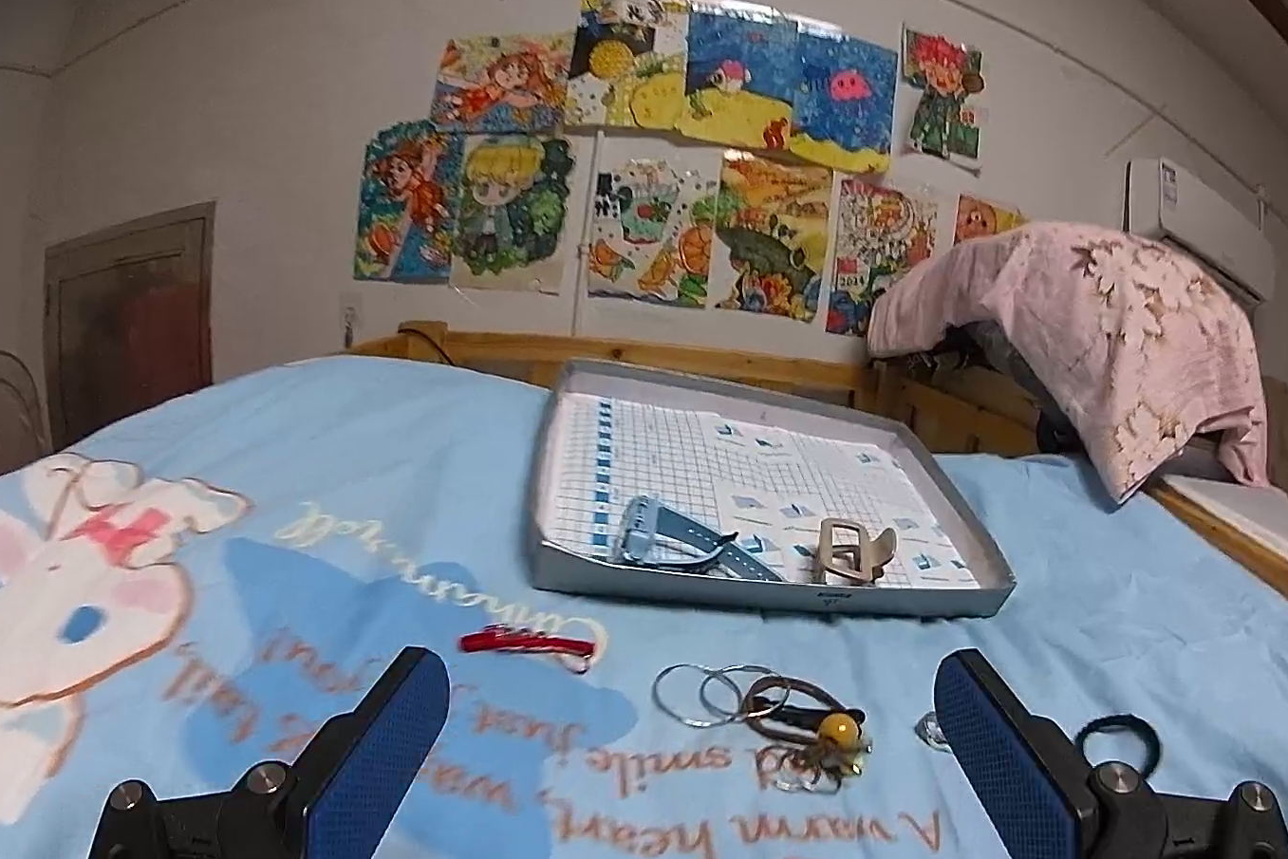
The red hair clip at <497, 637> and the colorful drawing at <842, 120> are 1.335 meters apart.
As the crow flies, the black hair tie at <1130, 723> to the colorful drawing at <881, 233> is 1.248 meters.
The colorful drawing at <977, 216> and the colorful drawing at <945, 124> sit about 0.250 meters from each other.
